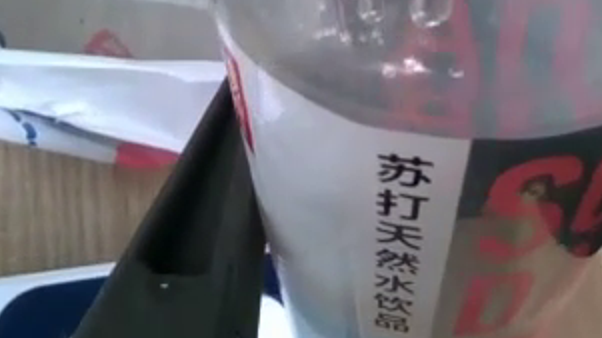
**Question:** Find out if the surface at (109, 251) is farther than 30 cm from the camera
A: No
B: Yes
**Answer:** A

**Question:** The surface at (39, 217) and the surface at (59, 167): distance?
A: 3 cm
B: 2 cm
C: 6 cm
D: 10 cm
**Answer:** B

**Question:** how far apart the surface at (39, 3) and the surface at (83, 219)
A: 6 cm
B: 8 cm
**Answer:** B

